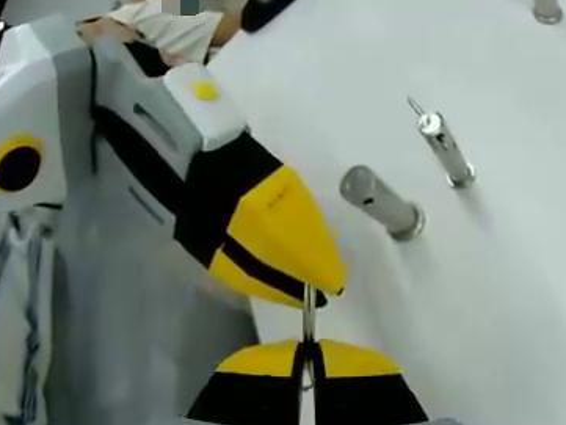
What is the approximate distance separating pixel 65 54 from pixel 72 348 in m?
0.221

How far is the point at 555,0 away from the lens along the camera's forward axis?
13.7cm

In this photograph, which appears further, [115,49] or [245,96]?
[245,96]

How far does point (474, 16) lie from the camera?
0.203 m

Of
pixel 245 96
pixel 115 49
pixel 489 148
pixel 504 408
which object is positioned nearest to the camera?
pixel 115 49

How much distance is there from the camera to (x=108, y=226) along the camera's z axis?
0.937 feet

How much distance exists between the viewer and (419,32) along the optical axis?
9.37 inches

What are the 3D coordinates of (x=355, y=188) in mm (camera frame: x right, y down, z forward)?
(34, -11, 156)

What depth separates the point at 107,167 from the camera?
5.73 inches

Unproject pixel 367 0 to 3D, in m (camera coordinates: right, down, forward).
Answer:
(0.089, -0.226, 0.296)

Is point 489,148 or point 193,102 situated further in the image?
point 489,148

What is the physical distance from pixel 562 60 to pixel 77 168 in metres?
0.295

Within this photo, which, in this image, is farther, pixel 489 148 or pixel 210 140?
pixel 489 148

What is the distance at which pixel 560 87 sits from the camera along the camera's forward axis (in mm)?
145

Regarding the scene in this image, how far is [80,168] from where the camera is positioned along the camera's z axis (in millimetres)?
138

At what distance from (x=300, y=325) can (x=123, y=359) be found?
146 mm

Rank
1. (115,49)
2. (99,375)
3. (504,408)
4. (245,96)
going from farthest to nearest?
(245,96) > (99,375) > (504,408) > (115,49)

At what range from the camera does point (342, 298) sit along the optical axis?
0.703 ft

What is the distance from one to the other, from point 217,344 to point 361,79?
0.263 metres

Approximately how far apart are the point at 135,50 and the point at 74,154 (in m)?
0.055

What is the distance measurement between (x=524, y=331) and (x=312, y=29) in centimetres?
36.1

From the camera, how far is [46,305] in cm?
20.8

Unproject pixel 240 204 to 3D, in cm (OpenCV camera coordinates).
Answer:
(-1.4, -0.2, 10.7)
